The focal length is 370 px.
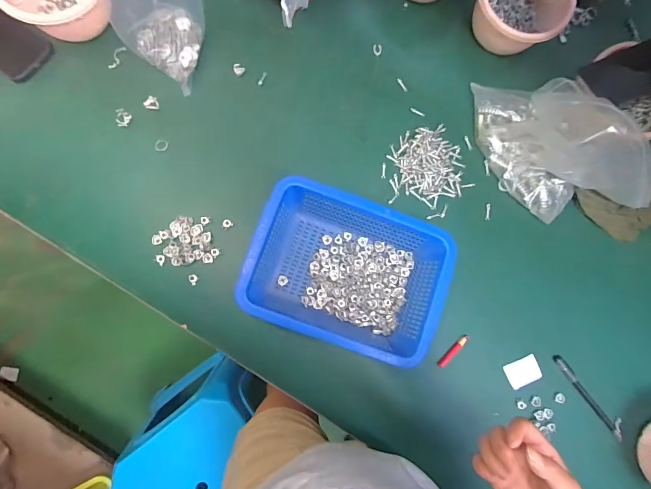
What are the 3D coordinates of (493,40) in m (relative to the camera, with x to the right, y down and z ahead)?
(0.267, -0.324, 0.594)

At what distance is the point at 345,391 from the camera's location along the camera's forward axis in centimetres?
54.9

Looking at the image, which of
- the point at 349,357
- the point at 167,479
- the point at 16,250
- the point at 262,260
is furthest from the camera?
the point at 16,250

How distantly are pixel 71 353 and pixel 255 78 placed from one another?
1.034 m

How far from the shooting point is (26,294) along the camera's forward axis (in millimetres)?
1108

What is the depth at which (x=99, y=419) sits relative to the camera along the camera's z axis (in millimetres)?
1145

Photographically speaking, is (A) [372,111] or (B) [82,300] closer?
(A) [372,111]

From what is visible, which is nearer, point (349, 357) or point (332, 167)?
point (349, 357)

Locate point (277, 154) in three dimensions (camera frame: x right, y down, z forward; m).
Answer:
(-0.077, -0.145, 0.601)

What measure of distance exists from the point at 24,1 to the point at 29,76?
0.356 feet

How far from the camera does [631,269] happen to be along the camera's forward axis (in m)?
0.683

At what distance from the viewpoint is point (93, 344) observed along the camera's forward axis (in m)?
1.125

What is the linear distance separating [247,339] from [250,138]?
1.035 ft

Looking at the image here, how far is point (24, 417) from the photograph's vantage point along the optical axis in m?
0.945

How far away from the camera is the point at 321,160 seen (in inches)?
24.04

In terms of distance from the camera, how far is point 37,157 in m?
0.544

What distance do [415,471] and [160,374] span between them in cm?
92.1

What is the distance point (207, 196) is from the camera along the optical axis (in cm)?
57.0

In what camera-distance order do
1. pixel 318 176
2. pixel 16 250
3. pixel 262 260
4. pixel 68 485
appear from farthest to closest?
pixel 16 250 → pixel 68 485 → pixel 318 176 → pixel 262 260

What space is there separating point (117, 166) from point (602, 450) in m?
0.859

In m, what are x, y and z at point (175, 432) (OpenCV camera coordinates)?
(-0.304, 0.382, 0.758)

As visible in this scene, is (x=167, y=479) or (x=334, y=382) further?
(x=167, y=479)

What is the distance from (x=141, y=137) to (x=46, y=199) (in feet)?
0.524
